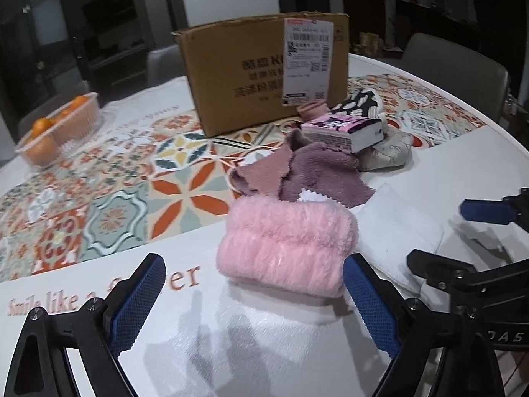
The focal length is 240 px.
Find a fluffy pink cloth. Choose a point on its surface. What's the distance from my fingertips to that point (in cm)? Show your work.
Where the fingertips would meet: pixel (253, 252), depth ≈ 13.1 cm
Fluffy pink cloth: pixel (289, 245), depth ≈ 12.5 cm
Ahead = object depth - fingertip depth = 12.5 - 13.1 = -0.6 cm
Right of the fingertips ≈ 2.0 cm
Down from the fingertips ≈ -0.5 cm
Straight-line distance = sqrt(ahead^2 + right^2 + down^2) = sqrt((-0.6)^2 + 2.0^2 + (-0.5)^2) = 2.1 cm
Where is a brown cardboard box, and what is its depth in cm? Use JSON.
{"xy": [228, 56], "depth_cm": 24.8}
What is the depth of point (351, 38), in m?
2.114
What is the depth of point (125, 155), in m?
0.329
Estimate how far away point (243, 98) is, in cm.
29.2
